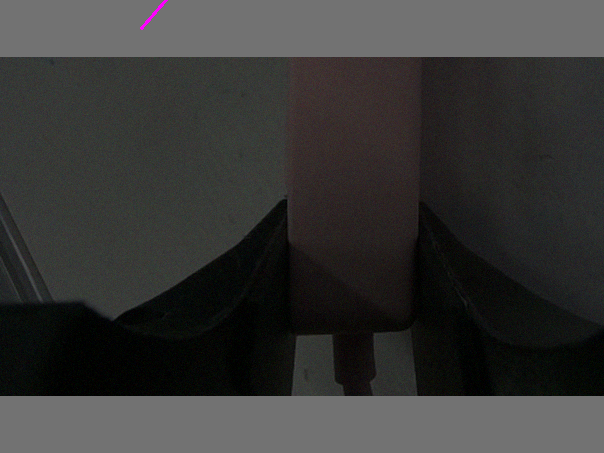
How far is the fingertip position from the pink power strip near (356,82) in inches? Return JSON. {"result_in": 2.0}
